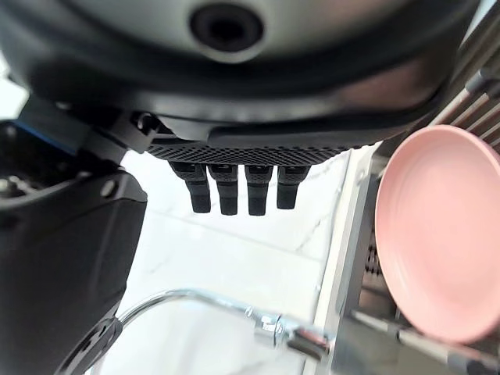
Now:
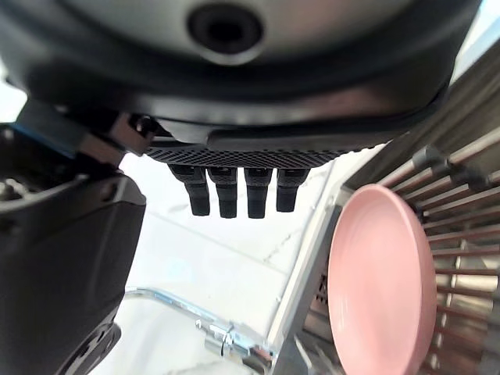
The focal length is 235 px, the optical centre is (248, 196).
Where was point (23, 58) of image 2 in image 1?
on the gripper
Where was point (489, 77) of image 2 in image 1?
out of view
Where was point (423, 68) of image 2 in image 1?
on the gripper
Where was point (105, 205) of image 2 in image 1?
on the gripper
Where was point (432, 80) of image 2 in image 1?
on the gripper
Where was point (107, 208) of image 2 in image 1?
on the gripper
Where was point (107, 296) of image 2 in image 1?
on the gripper
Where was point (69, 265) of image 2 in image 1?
on the gripper
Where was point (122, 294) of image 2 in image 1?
on the gripper
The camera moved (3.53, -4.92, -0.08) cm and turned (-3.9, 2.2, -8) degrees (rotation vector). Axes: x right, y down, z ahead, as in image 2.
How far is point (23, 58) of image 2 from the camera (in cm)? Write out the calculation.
Match in image 1: it moves with the camera, so can't triangulate
Estimated depth: about 4.1 cm
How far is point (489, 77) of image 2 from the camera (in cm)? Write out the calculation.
Match in image 1: out of view, so can't triangulate
Estimated depth: about 18.0 cm
